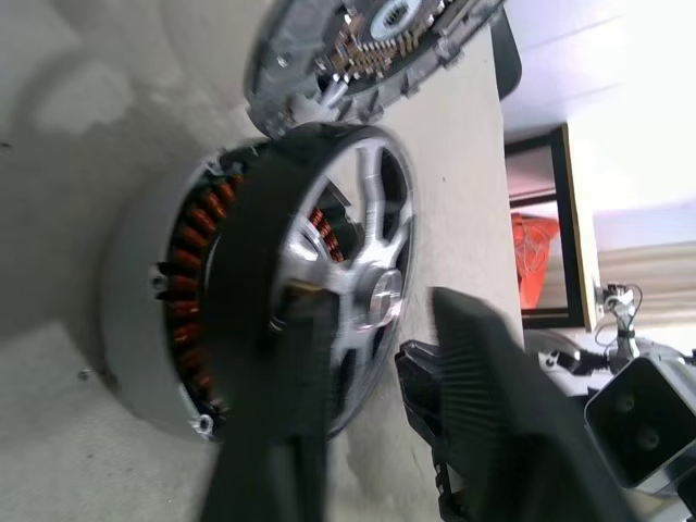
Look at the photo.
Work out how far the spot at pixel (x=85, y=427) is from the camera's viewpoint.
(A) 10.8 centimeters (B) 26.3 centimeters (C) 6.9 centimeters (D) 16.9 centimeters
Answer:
(A) 10.8 centimeters
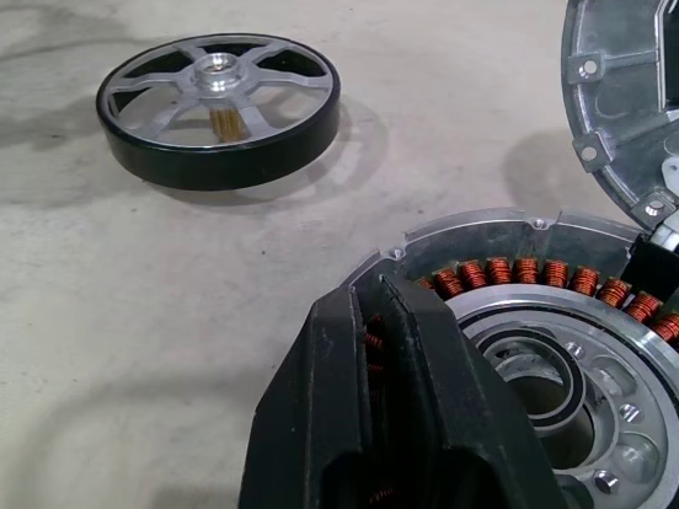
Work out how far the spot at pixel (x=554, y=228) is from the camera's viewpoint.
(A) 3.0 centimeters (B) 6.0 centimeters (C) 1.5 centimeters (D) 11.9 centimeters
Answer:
(D) 11.9 centimeters
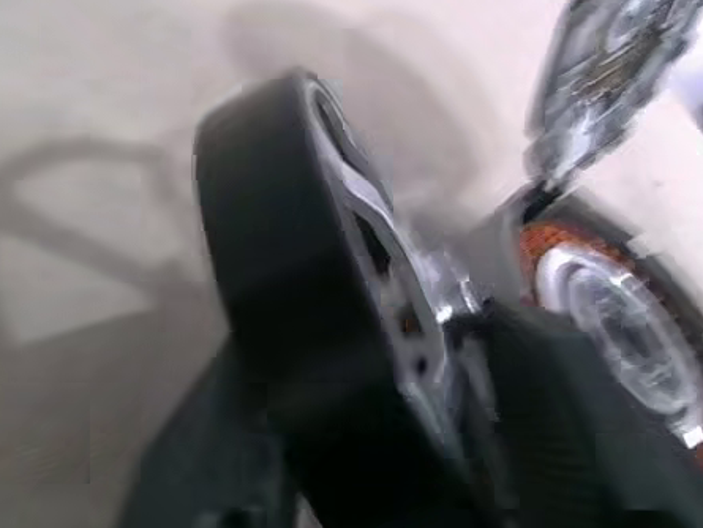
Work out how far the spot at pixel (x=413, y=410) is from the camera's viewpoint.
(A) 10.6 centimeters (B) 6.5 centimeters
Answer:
(B) 6.5 centimeters
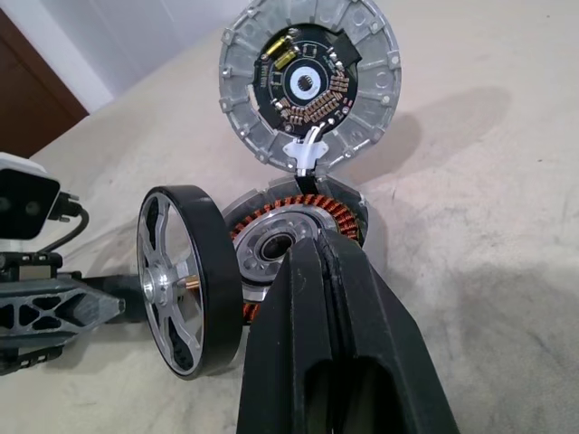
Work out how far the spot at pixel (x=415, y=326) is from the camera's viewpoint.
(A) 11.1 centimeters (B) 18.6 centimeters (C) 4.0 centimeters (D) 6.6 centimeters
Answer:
(D) 6.6 centimeters
